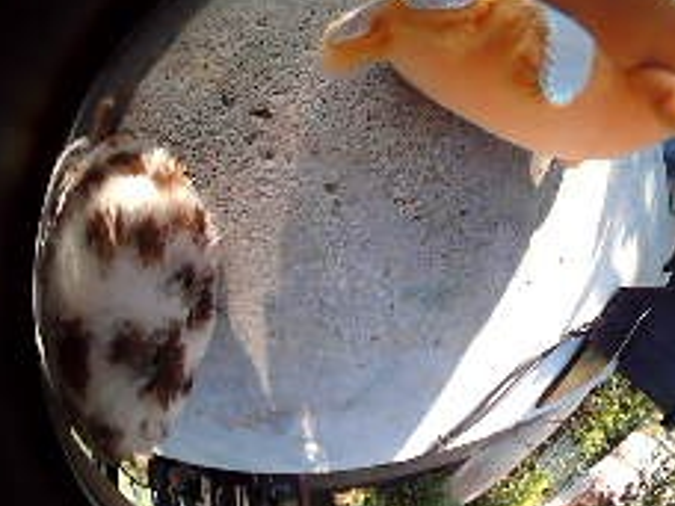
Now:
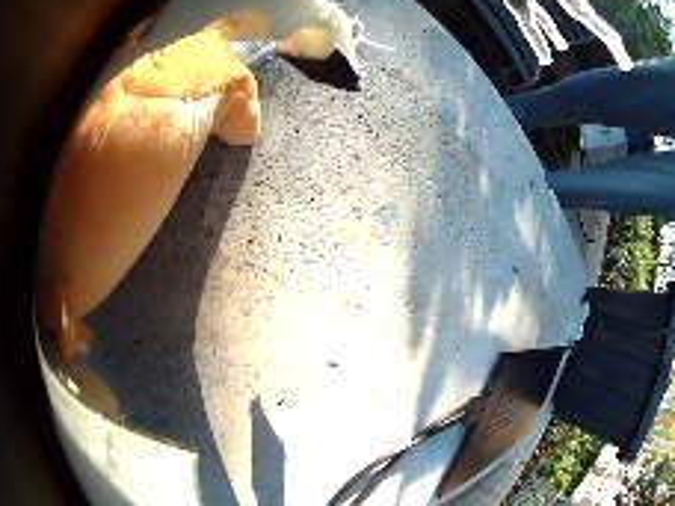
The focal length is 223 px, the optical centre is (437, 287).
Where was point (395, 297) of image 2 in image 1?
[591, 222]
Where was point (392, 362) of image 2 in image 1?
[577, 268]
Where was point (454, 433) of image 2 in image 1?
[571, 347]
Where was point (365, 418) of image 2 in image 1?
[551, 308]
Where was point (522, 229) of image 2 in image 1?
[646, 191]
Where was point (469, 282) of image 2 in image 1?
[618, 224]
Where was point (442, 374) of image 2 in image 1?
[590, 289]
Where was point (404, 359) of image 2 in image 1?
[581, 268]
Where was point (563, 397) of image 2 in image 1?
[629, 357]
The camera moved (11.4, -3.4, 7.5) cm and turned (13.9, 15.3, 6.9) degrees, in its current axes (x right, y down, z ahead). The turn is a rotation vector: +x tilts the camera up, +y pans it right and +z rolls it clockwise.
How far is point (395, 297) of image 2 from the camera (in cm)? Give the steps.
In image 1: (591, 222)
Lens distortion: too large to triangulate
Estimated depth ~ 14.7 cm
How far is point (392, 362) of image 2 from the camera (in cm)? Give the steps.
In image 1: (577, 268)
Lens distortion: too large to triangulate
Estimated depth ~ 15.4 cm
